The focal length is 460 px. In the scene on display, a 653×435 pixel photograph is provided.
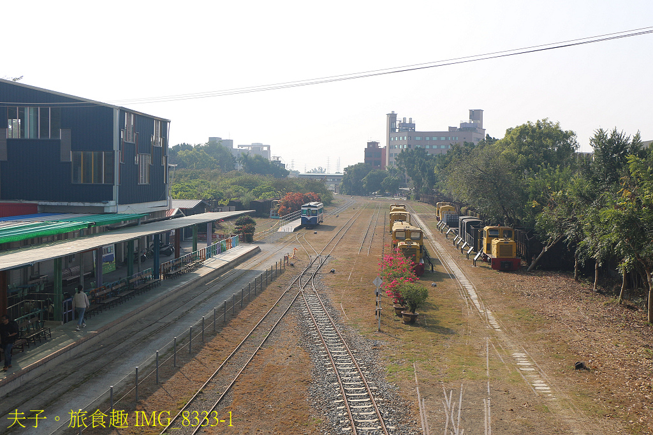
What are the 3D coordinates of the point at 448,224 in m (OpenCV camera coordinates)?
(15.99, 0.88, 60.88)

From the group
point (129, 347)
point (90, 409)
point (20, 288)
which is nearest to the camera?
point (90, 409)

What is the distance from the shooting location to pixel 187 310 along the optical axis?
75.8 ft

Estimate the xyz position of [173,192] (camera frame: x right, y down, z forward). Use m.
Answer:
(-25.79, -4.13, 78.19)

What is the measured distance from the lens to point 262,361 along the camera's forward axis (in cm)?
1658

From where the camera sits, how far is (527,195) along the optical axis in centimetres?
4488

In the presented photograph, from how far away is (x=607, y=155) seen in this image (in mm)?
32281

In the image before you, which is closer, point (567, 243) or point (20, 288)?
point (20, 288)

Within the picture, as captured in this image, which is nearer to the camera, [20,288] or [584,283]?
[20,288]

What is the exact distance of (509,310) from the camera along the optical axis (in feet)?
80.8

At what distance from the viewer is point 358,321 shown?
73.5ft

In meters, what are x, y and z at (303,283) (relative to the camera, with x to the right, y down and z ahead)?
(-1.50, 4.36, 30.73)

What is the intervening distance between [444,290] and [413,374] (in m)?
14.5

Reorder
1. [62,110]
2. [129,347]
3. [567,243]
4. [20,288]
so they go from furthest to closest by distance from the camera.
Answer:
[567,243] → [62,110] → [20,288] → [129,347]

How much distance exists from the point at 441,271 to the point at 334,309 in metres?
14.3

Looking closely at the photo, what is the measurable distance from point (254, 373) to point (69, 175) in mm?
22141

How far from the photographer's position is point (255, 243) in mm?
49031

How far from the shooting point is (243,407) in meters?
12.9

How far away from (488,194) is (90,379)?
40.2 meters

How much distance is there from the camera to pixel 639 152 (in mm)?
31766

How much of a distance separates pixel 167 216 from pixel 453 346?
91.6 feet

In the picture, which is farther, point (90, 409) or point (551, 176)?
point (551, 176)

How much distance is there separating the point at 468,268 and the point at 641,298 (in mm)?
13359
